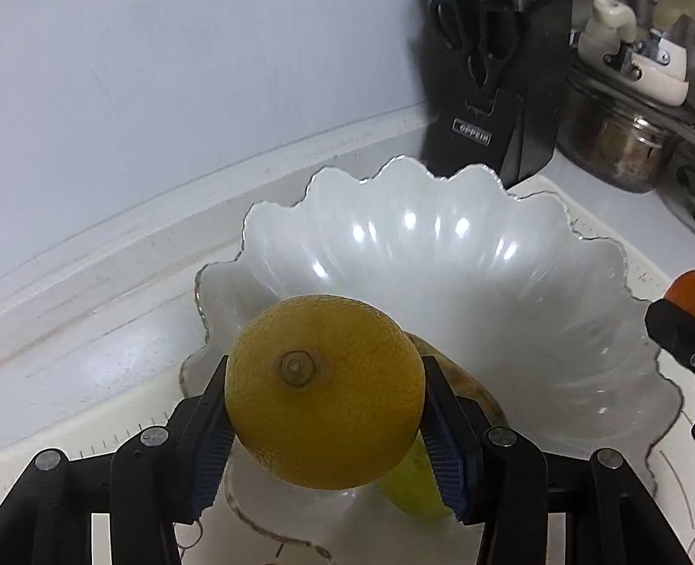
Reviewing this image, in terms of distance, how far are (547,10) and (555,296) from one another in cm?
23.2

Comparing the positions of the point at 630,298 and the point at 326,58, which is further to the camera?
the point at 326,58

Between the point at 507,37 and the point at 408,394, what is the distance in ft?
0.932

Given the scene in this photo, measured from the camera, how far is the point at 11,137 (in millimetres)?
157

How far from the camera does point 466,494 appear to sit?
0.063m

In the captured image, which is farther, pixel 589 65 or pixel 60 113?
pixel 589 65

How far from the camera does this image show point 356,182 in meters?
0.276

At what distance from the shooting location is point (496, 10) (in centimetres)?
21.7

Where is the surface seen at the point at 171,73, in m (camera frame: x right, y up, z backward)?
(-0.117, 0.140, -0.209)

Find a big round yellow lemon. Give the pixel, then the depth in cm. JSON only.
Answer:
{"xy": [325, 391], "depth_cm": 7.4}

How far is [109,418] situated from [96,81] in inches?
8.64

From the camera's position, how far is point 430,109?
393 millimetres

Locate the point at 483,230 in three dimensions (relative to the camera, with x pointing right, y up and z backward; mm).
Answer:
(106, 39, -281)

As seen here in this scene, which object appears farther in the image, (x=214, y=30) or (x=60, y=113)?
(x=214, y=30)

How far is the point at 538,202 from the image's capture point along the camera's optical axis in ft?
0.866

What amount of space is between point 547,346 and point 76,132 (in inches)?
13.91

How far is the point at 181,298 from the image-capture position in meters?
0.278

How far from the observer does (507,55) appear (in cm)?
24.6
